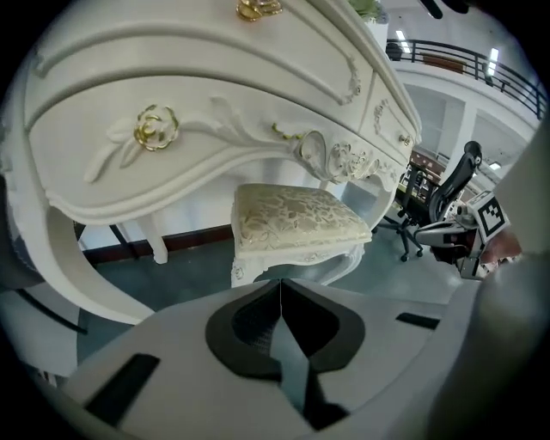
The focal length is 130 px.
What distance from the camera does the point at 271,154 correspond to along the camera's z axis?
4.63 inches

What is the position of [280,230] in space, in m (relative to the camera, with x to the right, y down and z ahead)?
(0.007, 0.024, 0.233)

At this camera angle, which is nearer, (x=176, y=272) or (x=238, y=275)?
(x=238, y=275)

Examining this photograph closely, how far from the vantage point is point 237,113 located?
0.252 feet

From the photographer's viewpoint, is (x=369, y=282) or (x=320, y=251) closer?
(x=320, y=251)

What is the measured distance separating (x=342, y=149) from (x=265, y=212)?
0.577 feet

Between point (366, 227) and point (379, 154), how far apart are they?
7.48 inches

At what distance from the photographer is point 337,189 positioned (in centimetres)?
103.8

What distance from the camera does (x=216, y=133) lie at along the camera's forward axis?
0.078 meters

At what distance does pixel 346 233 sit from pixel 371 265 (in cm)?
76.0

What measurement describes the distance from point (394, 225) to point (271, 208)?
1.385m

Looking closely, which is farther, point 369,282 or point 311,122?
point 369,282

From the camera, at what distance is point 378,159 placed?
23.2cm

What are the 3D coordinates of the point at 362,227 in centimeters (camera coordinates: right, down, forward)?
(22.7, 2.5, 30.6)

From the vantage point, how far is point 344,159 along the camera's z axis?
0.178 m

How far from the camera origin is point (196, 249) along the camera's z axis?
1.962ft

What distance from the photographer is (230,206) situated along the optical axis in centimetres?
60.5

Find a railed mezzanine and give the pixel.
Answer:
(468, 58)
